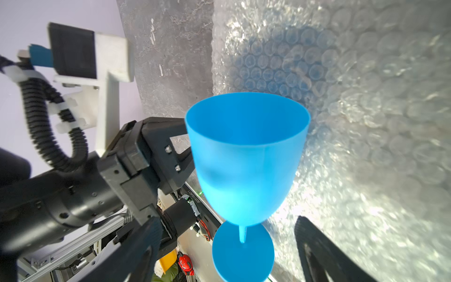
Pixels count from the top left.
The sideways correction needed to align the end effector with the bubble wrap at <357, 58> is 0.076 m right.
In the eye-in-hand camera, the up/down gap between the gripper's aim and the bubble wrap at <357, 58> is 0.085 m up.
